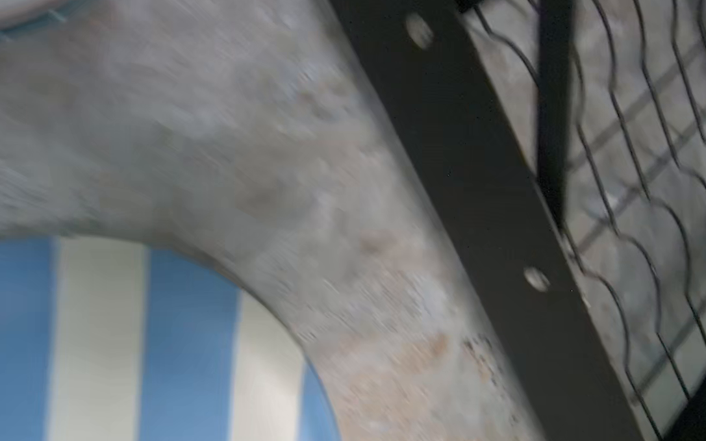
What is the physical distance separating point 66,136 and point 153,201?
0.035m

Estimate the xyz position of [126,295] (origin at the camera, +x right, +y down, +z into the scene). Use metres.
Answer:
(-0.085, 0.027, 0.155)

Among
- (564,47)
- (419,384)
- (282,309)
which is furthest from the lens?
(419,384)

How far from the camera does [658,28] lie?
316 millimetres

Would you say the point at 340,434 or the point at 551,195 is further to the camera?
the point at 340,434

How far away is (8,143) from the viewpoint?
0.145 metres

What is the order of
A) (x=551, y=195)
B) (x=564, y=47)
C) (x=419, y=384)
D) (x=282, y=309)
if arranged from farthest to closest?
1. (x=419, y=384)
2. (x=282, y=309)
3. (x=551, y=195)
4. (x=564, y=47)

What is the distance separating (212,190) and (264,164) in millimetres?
25

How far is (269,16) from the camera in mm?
201

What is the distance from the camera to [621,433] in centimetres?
17.6

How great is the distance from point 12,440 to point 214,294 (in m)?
0.083

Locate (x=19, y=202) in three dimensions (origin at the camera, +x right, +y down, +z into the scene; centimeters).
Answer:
(-11.5, -0.6, 14.3)

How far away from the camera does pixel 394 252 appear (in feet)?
0.706

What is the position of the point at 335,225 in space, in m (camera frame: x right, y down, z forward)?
(-0.009, 0.003, 0.202)

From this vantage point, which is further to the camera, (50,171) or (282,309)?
(282,309)

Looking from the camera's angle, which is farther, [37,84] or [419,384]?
[419,384]

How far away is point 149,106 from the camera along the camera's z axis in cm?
17.0

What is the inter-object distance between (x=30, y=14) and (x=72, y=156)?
0.135 ft

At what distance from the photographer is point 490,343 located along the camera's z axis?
0.781 ft

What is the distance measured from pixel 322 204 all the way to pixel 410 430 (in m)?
0.111

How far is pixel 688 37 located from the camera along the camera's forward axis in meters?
0.328

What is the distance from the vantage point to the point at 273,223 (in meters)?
0.187

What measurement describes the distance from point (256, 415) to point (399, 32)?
14.8cm
